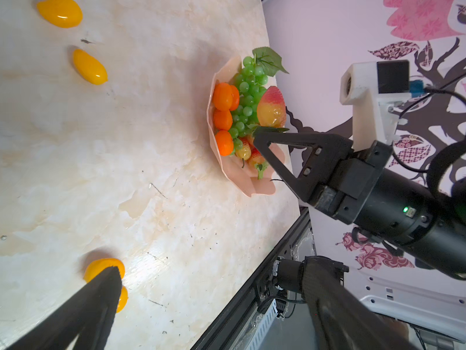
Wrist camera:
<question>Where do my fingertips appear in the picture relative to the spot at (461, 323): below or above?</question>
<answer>In the picture, the fingertips are above the spot at (461, 323).</answer>
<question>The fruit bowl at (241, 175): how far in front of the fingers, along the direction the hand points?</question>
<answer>28 cm in the pointing direction.</answer>
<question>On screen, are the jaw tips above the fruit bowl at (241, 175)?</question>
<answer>No.</answer>
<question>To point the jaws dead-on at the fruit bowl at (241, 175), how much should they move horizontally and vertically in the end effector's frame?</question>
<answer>The gripper should go 6 cm to the right and 10 cm down.</answer>
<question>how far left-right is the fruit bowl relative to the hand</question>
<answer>It's 6 cm to the right.</answer>
